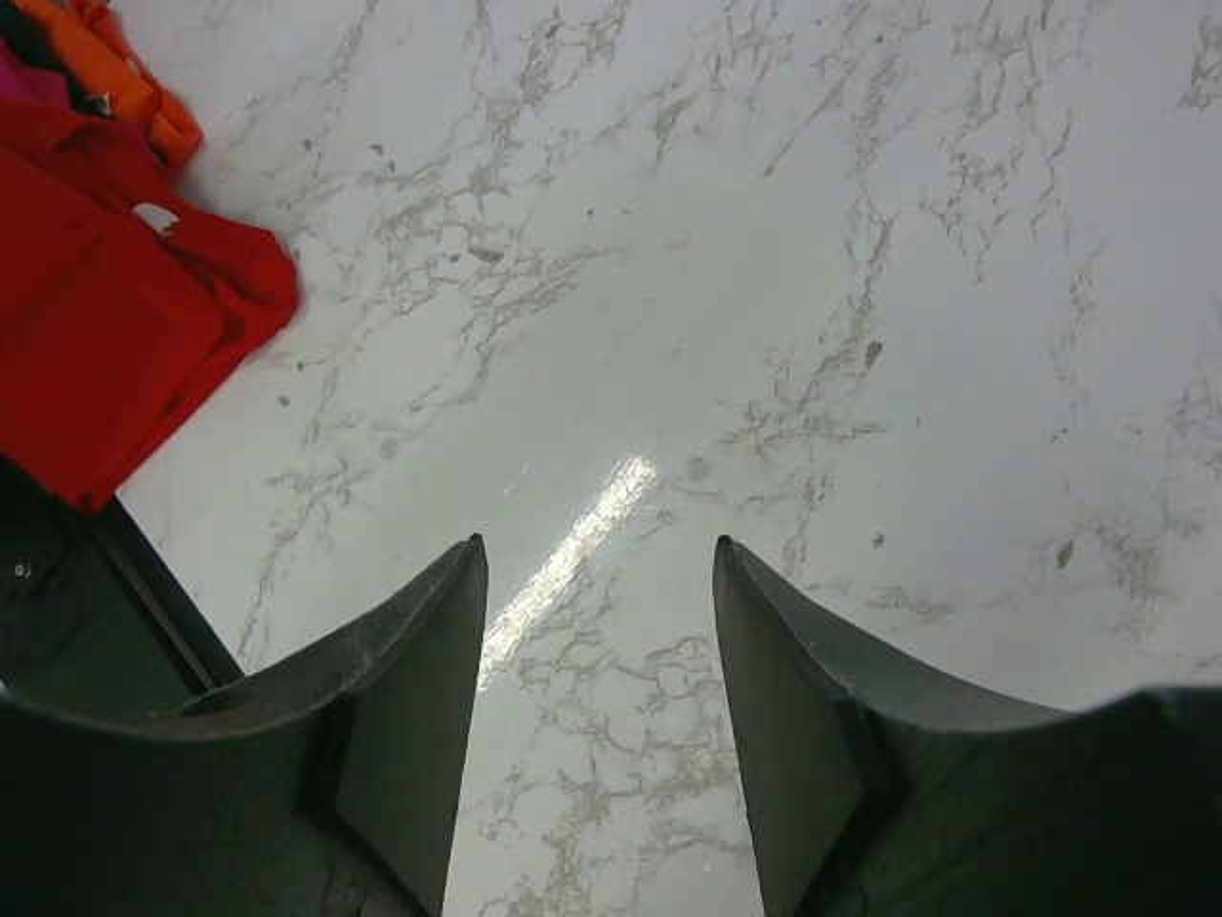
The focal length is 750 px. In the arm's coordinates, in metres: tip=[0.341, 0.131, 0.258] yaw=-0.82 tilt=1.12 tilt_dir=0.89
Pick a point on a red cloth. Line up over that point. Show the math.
Red cloth: pixel (128, 319)
Spot straight below the gripper: (745, 608)
Error right in the image ≈ -0.366 m
Error up in the image ≈ 0.183 m
Image right, in the arm's axes = (cos(yaw), sin(yaw)) = (cos(-0.82), sin(-0.82)) = (0.682, -0.731)
Image up, in the arm's axes = (-sin(yaw), cos(yaw)) = (0.731, 0.682)
Move = error right × image right + error up × image up = -0.366 × (0.682, -0.731) + 0.183 × (0.731, 0.682) = (-0.116, 0.392) m
Goal = tip + move = (0.341, 0.131) + (-0.116, 0.392) = (0.225, 0.523) m
Length of the move = √((-0.116)² + 0.392²) = 0.409 m
Already lined up (within 0.02 m)? 0.409 ≥ 0.02, so no
